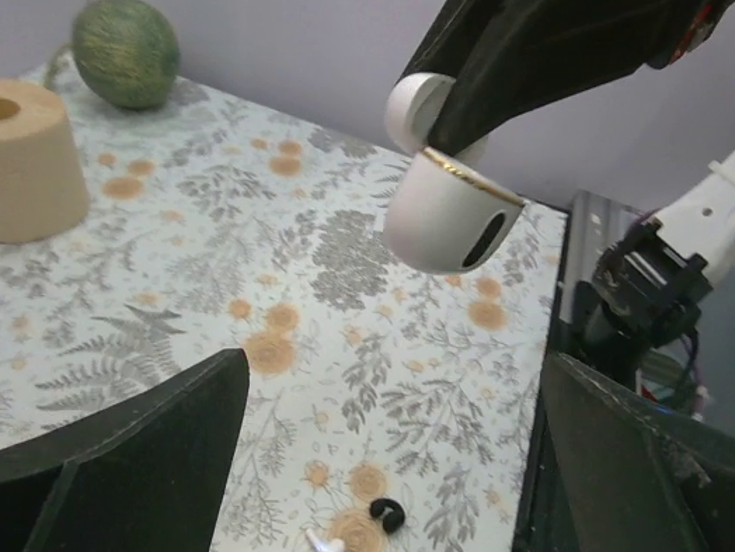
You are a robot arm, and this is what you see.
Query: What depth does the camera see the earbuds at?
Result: 0.396 metres.
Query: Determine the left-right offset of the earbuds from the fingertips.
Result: Left: 0.009 metres.
